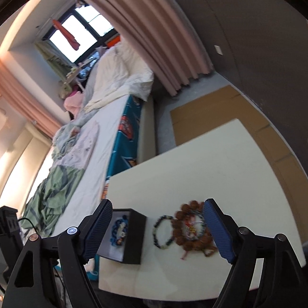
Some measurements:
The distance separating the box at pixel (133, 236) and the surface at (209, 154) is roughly 24.6 cm.
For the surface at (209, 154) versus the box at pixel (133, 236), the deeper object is the surface at (209, 154).
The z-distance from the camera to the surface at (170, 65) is 135.6 cm.
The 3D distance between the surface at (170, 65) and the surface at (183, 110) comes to 55.4 cm.
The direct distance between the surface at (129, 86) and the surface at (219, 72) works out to 100.6 cm.
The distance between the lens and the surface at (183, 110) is 131.6 cm.
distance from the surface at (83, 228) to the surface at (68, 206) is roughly 61.1 cm
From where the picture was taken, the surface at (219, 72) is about 130.8 cm away.
